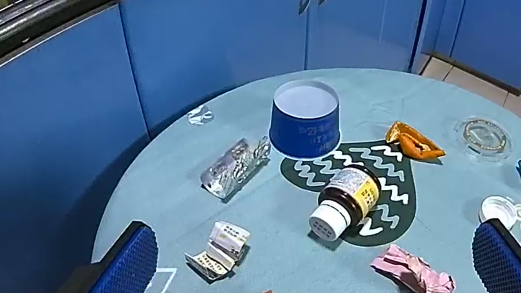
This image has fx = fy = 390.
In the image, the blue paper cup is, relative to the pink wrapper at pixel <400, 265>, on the left.
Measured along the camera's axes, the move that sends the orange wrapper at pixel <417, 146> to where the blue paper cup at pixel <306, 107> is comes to 12.6 cm to the left, 4.4 cm up and 3.1 cm back.
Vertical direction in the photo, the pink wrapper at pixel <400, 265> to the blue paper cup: up.
